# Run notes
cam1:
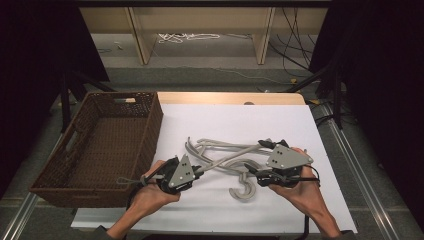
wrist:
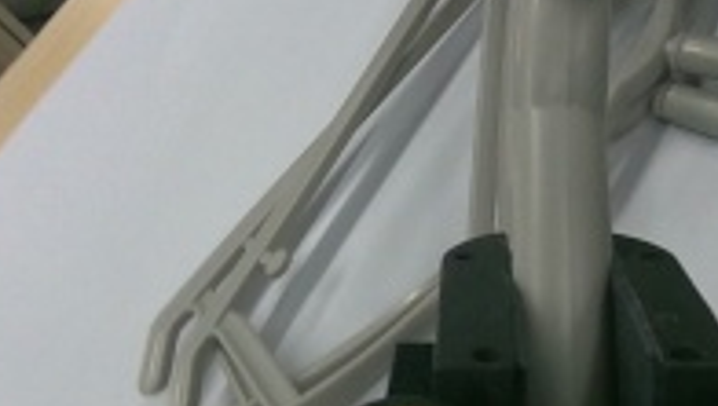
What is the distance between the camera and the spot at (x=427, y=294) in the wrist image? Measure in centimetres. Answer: 25 cm
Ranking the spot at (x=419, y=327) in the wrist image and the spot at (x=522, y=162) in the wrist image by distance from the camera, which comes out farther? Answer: the spot at (x=419, y=327) in the wrist image
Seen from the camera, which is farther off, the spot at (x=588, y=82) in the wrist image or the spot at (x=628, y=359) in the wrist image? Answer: the spot at (x=588, y=82) in the wrist image
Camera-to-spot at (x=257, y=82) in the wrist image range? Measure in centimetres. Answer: 37 cm
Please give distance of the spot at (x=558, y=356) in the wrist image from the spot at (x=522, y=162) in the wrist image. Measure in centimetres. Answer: 3 cm
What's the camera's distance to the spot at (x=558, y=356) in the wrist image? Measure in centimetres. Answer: 9 cm
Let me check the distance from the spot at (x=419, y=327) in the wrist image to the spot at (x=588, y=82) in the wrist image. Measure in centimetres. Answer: 15 cm
